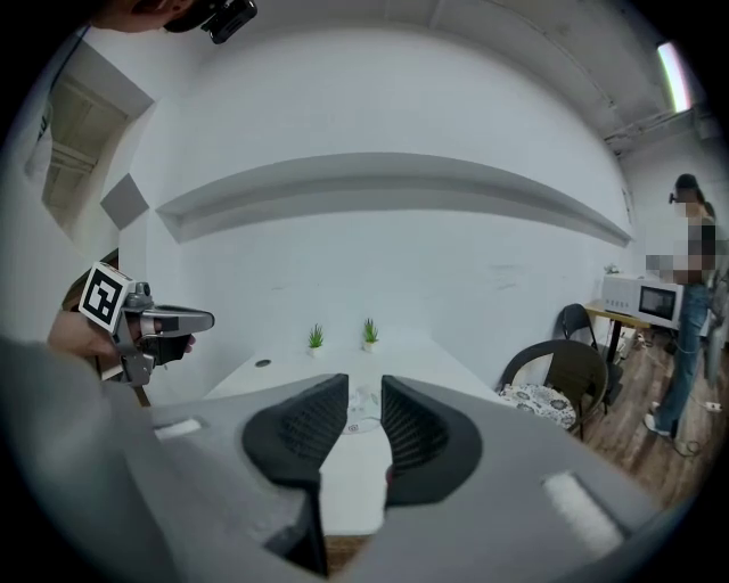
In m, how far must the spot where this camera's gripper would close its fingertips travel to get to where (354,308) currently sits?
0.589

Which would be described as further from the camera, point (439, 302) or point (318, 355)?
point (439, 302)

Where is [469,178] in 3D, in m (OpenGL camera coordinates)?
(0.482, 0.521, -0.636)

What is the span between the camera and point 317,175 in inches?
23.83

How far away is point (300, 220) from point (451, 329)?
2.675ft

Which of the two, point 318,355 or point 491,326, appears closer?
point 318,355

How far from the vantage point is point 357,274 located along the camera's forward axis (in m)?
0.684

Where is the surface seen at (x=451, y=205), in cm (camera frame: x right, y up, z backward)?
(39.2, 38.8, -68.5)

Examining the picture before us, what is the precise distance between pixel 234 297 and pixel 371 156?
80.3 cm

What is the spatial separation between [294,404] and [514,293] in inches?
41.92

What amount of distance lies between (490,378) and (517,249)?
2.371ft

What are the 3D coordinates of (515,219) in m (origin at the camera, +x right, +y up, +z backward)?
(0.808, 0.387, -0.710)

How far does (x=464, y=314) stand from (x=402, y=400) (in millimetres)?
781

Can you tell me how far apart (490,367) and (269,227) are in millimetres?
1291

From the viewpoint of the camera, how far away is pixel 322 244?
0.666 meters

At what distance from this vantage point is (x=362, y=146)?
485 millimetres

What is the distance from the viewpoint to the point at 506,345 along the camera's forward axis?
30.25 inches

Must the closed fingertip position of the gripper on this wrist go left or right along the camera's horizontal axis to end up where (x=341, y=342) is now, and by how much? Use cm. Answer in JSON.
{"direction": "left", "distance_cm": 9.4}

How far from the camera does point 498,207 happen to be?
0.699 metres

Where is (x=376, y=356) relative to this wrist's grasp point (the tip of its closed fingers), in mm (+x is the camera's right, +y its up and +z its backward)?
(50, -197, -520)

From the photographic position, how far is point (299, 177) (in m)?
0.592

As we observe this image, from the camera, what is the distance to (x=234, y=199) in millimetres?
618

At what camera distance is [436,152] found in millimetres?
501

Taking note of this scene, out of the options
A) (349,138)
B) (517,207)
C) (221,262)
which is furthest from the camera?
(517,207)

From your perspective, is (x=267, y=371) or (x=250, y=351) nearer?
(x=267, y=371)

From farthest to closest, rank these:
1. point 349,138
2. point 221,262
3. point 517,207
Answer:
point 517,207 → point 221,262 → point 349,138

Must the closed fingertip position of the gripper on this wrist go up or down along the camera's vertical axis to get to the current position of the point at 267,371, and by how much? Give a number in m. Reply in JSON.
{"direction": "down", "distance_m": 0.237}
